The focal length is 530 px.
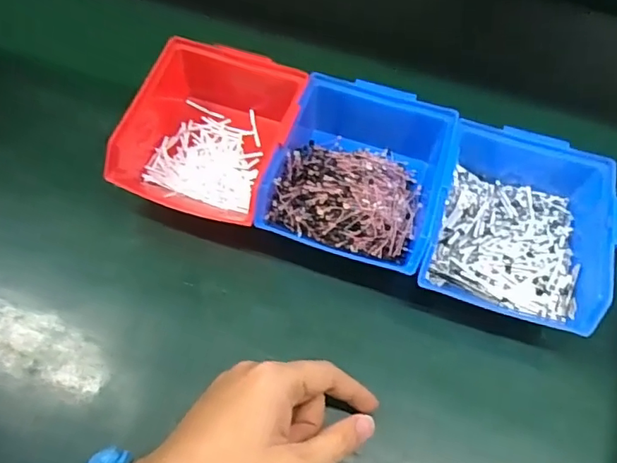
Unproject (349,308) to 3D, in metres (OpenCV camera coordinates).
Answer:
(0.032, 0.059, 0.414)

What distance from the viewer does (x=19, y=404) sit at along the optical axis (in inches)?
14.16

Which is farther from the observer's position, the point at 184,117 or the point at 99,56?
the point at 99,56

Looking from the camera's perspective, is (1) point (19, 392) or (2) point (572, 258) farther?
(2) point (572, 258)

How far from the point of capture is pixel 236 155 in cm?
44.7

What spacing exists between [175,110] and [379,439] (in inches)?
12.30

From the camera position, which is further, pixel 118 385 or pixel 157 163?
pixel 157 163

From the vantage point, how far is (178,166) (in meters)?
0.44

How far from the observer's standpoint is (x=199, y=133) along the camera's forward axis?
458 millimetres

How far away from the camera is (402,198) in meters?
0.42

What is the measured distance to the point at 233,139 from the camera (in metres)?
0.46

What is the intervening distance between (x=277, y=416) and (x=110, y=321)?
15.8cm

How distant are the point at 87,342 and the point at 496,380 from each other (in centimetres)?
29.4

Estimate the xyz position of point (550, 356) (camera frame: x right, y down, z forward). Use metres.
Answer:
(0.178, 0.092, 0.396)

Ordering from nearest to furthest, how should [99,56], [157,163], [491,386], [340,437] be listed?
1. [340,437]
2. [491,386]
3. [157,163]
4. [99,56]

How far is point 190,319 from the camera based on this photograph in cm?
39.7

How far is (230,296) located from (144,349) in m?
0.07

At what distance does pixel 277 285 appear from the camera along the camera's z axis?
0.42m

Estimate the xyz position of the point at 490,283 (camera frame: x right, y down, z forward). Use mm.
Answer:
(135, 38, 398)

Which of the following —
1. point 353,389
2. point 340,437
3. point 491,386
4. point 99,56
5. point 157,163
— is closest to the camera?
point 340,437

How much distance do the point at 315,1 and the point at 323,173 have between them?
13.60 inches

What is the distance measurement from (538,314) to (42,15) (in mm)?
545

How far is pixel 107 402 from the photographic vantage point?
36.5cm
